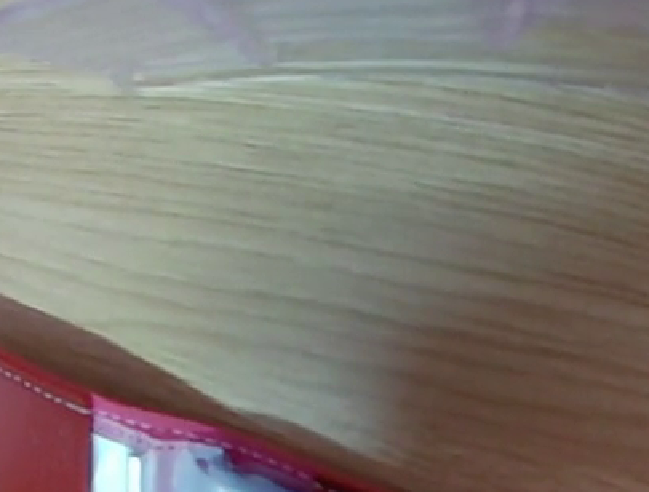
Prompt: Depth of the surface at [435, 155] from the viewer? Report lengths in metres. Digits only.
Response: 0.088

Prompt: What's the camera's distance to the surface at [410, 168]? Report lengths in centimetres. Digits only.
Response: 9.0

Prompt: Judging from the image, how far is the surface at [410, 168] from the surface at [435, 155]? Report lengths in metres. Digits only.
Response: 0.004

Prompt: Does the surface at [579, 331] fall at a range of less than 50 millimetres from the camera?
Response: no

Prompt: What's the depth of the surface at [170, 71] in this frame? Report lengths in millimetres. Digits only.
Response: 105

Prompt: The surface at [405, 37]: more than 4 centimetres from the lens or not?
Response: yes

